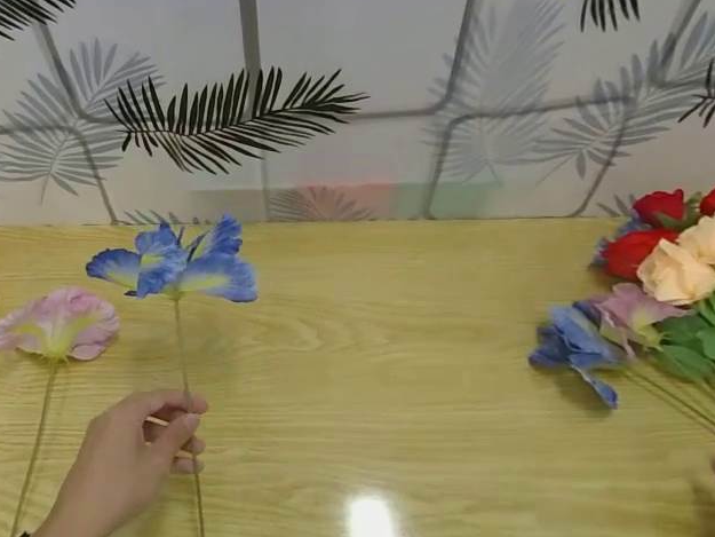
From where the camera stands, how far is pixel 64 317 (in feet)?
1.88

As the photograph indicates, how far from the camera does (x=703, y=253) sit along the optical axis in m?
0.63

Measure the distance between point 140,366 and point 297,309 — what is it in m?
0.18

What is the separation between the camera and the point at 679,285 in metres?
0.61

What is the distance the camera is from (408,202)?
73.7cm

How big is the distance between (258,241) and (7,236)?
0.34m

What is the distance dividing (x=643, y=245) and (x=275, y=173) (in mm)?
391

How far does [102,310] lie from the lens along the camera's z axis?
0.59m

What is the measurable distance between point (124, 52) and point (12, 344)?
343 mm

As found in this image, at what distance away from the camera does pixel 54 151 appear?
61.3 centimetres

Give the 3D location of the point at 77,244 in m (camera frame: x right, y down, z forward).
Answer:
(-0.368, -0.033, 0.728)

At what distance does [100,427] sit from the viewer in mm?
401

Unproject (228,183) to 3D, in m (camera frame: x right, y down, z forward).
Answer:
(-0.150, -0.110, 0.670)

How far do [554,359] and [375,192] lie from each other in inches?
10.59

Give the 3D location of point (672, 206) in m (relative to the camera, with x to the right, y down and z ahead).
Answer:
(0.334, -0.078, 0.716)

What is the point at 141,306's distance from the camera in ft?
2.16

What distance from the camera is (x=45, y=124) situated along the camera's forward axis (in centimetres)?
57.7
